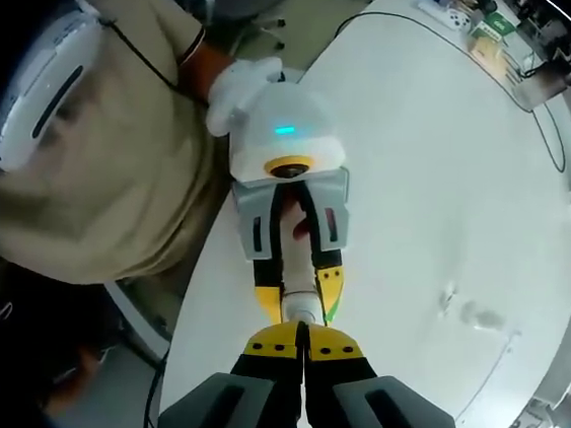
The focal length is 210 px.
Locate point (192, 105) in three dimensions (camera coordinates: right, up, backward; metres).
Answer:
(-0.141, 0.158, -0.267)

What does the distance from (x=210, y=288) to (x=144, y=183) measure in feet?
0.468

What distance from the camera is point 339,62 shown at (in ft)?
0.837

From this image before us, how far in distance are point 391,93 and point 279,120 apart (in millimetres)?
248

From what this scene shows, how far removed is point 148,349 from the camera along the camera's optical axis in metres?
0.275

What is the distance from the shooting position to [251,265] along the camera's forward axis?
233mm

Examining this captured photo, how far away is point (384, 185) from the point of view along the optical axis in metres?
0.234

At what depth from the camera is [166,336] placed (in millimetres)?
275

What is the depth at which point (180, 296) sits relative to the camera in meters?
0.280

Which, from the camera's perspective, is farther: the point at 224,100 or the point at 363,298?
the point at 363,298

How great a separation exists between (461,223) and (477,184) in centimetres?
7.6

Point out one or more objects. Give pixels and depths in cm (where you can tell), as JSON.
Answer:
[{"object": "table", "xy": [433, 173], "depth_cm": 23.3}, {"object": "beige shirt", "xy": [109, 163]}]

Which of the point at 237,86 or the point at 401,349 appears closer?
the point at 237,86

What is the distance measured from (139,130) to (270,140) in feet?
0.604

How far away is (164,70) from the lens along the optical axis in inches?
7.93

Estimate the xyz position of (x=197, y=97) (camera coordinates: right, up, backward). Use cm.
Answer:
(-13.9, 17.6, -27.5)

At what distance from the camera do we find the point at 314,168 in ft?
0.407

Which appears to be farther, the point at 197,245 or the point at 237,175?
the point at 197,245
